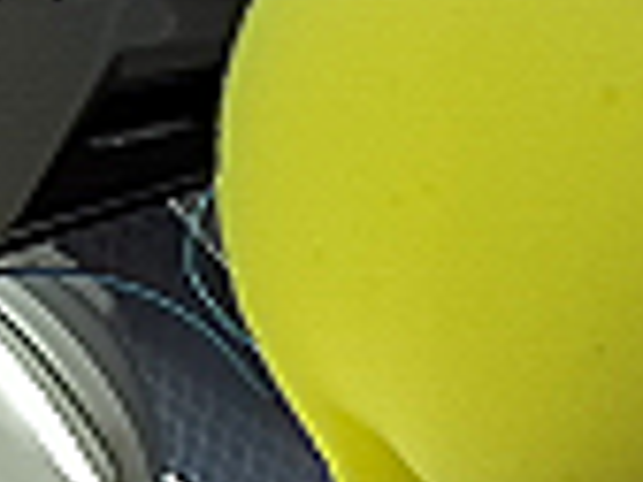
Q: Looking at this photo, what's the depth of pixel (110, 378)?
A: 77.1 cm
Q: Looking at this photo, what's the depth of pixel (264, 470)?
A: 114.2 cm
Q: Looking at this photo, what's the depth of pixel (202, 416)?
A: 117.8 cm
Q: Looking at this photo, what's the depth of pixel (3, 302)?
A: 75.0 cm
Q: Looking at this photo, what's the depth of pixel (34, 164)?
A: 23.7 cm
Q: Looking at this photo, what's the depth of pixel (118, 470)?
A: 76.6 cm
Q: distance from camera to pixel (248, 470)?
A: 116.1 cm
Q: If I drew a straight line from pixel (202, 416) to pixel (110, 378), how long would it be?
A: 43.4 cm
